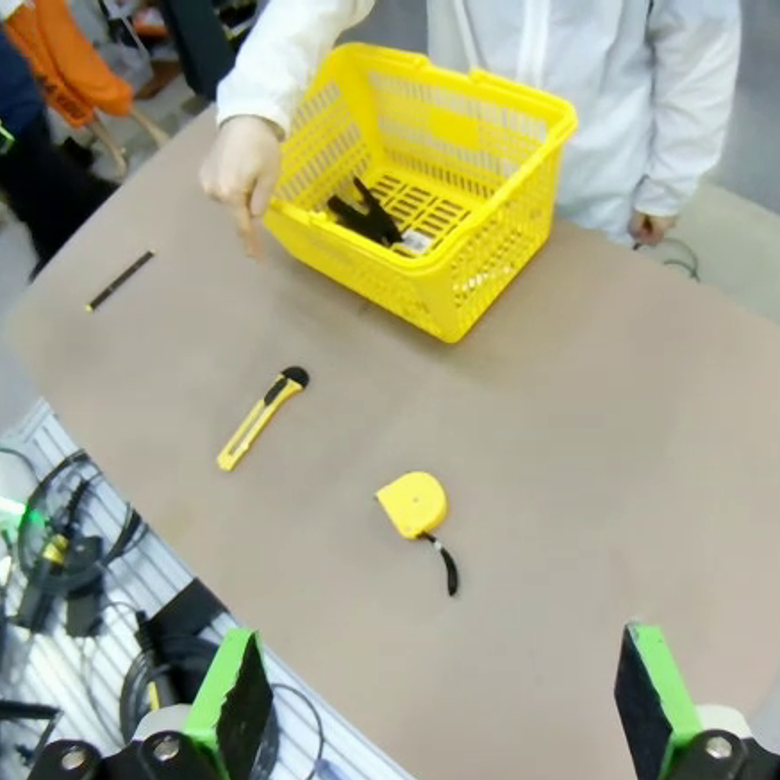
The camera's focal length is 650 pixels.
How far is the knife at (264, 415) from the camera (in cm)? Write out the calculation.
True size ≈ 14.6 cm
Endpoints: (222, 468), (303, 368)
Size in the image = √((303 − 222)² + (468 − 368)²) = 129 px
Distance from the camera = focal length × true size ÷ size in the image = 650 × 14.6 ÷ 129 = 73.6 cm
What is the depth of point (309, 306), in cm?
77.9
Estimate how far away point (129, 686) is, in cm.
75.6
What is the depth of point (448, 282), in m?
0.588
